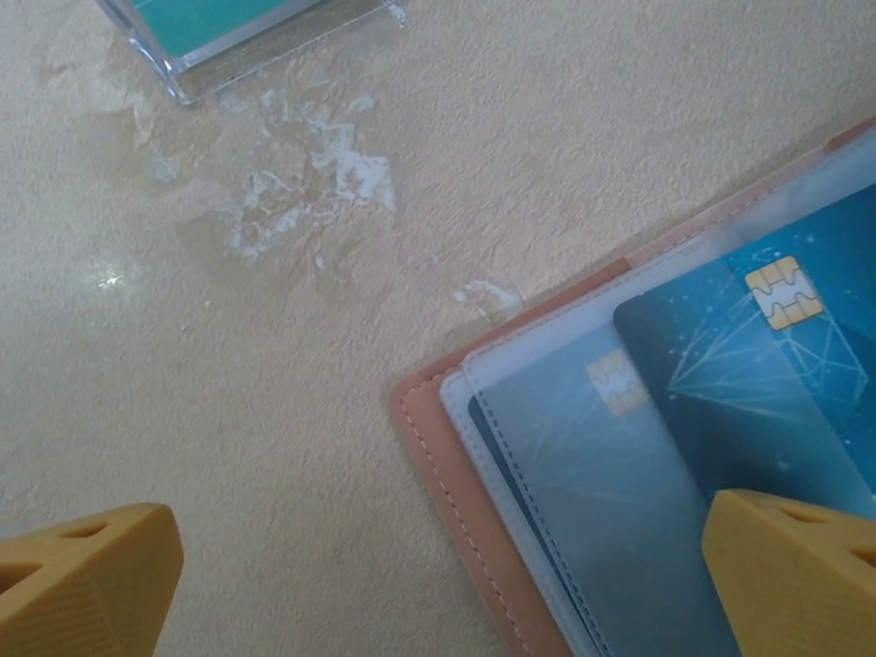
Which side edge of the image is the pocketed credit card at (753, 348) close to, left or right? -> right
In the image, which direction should the wallet at (527, 591) be nudged to increase its distance from the pocketed credit card at (753, 348), right or left? -> left
